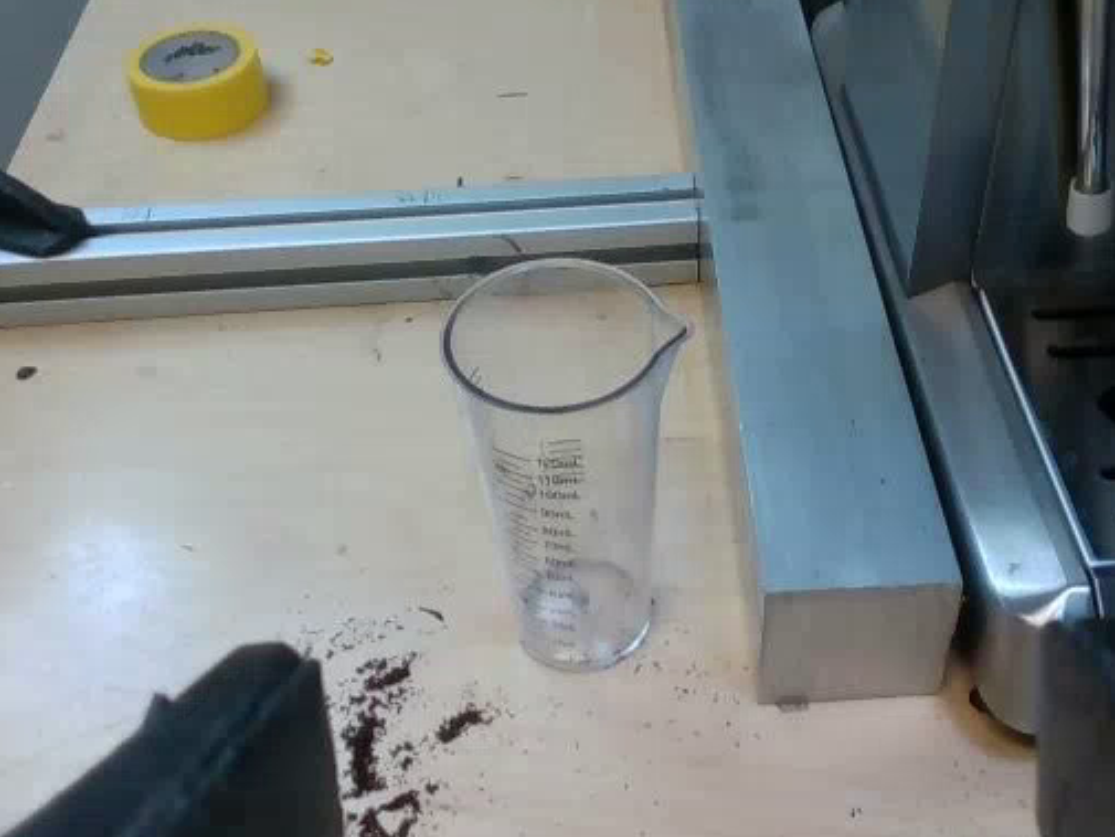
Operator: Where would you grab the yellow tape roll, its left or right side, to pull it in toward the middle of the image?
Robot: right
Operator: If the right half of the photo were blacked out, could you still see the yellow tape roll?
Robot: yes
Operator: To centre the espresso machine at (1043,47), which direction would be productive to pan, right or left?
Robot: right
Operator: Would someone who claims the espresso machine at (1043,47) lies right of the image centre be mistaken?
Robot: no
